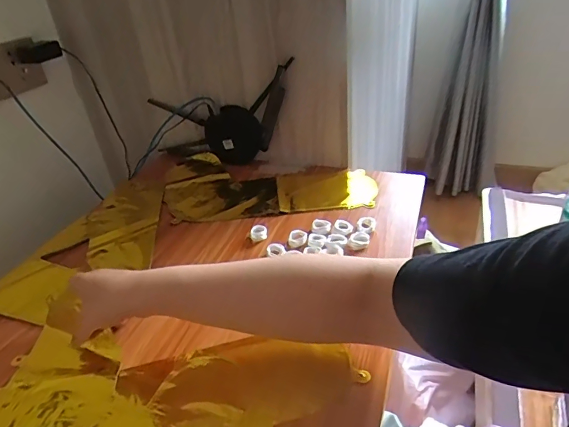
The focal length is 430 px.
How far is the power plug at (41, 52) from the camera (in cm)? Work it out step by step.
Endpoints: (17, 58), (61, 47)
Actual size: about 8.7 cm
Apparent size = sqrt((61 - 17)^2 + (58 - 47)^2) = 45 px
Distance from the camera = focal length * actual size / apparent size = 430 * 8.7 / 45 = 83.1 cm
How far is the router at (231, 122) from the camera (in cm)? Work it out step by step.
Endpoints: (147, 101), (294, 58)
Actual size: about 30.0 cm
Apparent size = sqrt((294 - 147)^2 + (101 - 58)^2) = 153 px
Distance from the camera = focal length * actual size / apparent size = 430 * 30.0 / 153 = 84.3 cm
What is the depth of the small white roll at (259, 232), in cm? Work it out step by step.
Endpoints: (249, 233), (267, 233)
Actual size: about 2.7 cm
Apparent size = 267 - 249 = 18 px
Distance from the camera = focal length * actual size / apparent size = 430 * 2.7 / 18 = 64.5 cm
